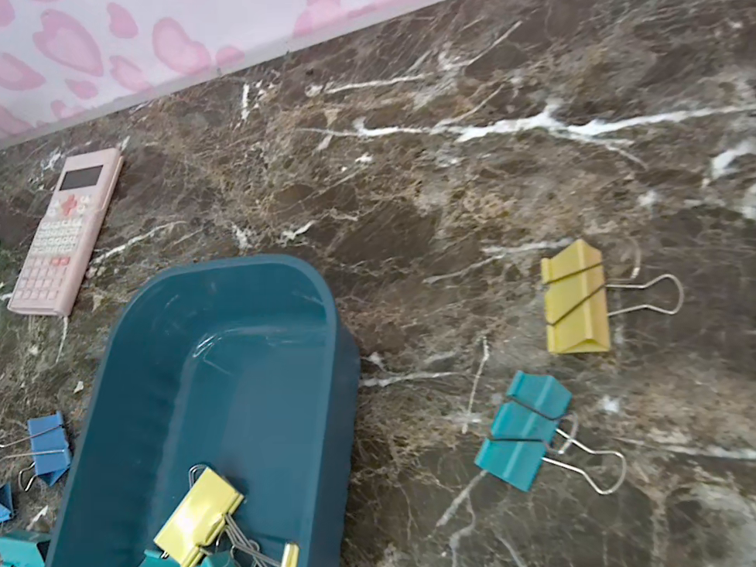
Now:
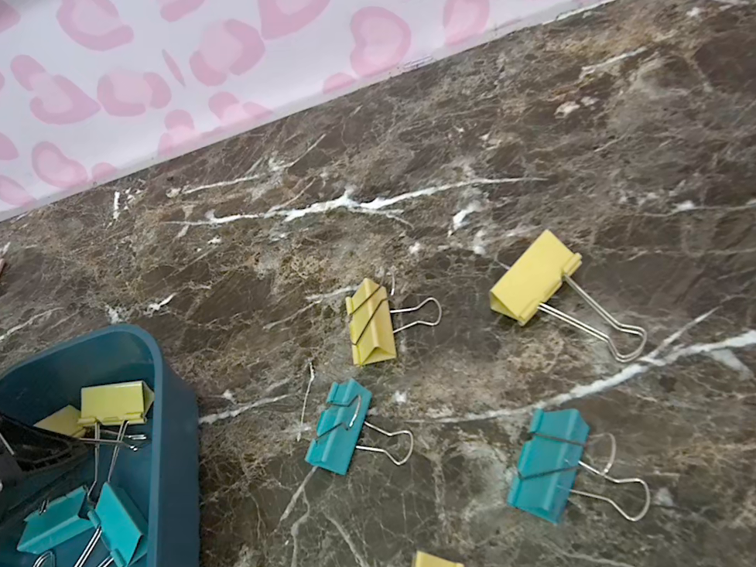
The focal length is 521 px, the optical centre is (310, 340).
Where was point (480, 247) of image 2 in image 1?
[753, 209]
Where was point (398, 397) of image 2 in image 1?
[608, 405]
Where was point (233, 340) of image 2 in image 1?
[384, 291]
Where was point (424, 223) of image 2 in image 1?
[665, 164]
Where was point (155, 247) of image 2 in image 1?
[290, 160]
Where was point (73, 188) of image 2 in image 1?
[195, 75]
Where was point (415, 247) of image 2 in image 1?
[647, 197]
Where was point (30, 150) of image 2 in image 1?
[151, 27]
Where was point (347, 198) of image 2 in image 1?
[549, 117]
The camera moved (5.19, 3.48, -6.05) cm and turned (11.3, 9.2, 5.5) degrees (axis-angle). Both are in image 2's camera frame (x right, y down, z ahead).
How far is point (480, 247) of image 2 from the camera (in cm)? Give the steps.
In image 1: (753, 209)
Lens distortion: small, but non-square pixels can throw off triangulation
Depth ≈ 35.0 cm
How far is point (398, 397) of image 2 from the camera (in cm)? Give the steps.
In image 1: (608, 405)
Lens distortion: small
Corrected for the turn = (608, 405) rotated by (-11.3, -9.2, -5.5) degrees = (524, 480)
Shift in x = 524 − 398 = 126 px
Pixels from centre = 524 − 310 = 214 px
Depth = (focal length × move right − pixels from centre × move ahead) ÷ shift = (521 × 5.19 − 214 × (-6.05)) ÷ 126 = (2703.99 − (-1294.7)) ÷ 126 = 3998.69 ÷ 126 = 31.7 cm
